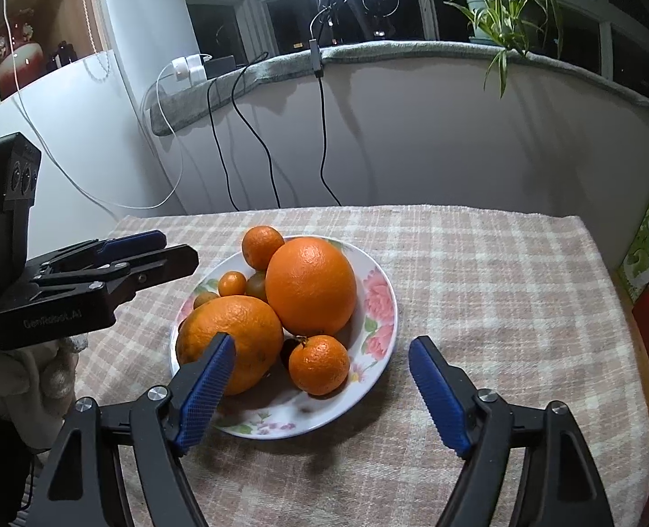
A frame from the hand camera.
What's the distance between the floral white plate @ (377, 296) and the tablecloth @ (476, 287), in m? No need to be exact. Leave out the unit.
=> 0.10
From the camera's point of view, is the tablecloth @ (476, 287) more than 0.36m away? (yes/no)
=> No
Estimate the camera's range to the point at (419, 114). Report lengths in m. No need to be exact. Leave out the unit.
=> 0.38
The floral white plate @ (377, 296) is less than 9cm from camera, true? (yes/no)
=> No
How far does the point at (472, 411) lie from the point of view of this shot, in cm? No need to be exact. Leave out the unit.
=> 7
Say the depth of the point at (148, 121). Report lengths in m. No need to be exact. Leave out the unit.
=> 0.49
